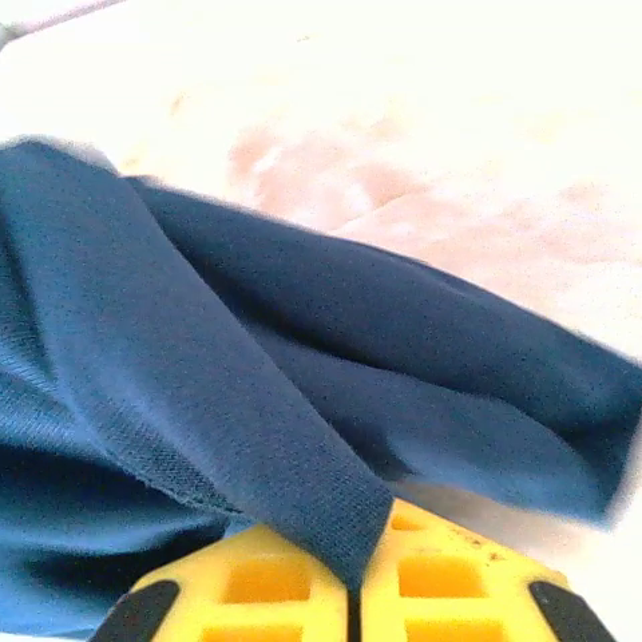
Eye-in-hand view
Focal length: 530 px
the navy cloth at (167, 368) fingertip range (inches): 1.7
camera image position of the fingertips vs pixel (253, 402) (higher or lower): lower
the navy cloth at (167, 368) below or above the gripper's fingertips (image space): above
